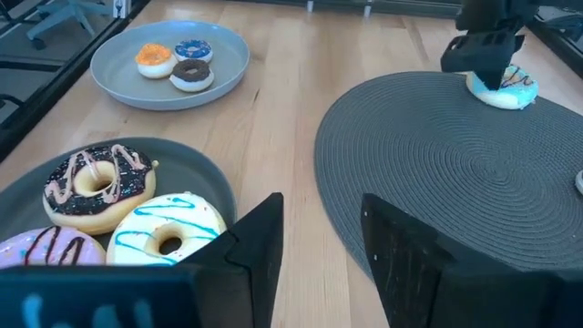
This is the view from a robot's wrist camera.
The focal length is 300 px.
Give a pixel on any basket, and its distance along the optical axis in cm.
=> The camera can't see the basket from here.
the depth at pixel x=76, y=179 (cm)? Round it.
=> Its depth is about 23cm.
How do pixel x=402, y=258 and pixel x=263, y=185 compare, which is closer to the camera?
=> Should be pixel x=402, y=258.
What distance is there between pixel x=496, y=140 and the donut near x=506, y=88 (cm)? Round it.
=> I'd say 8cm.
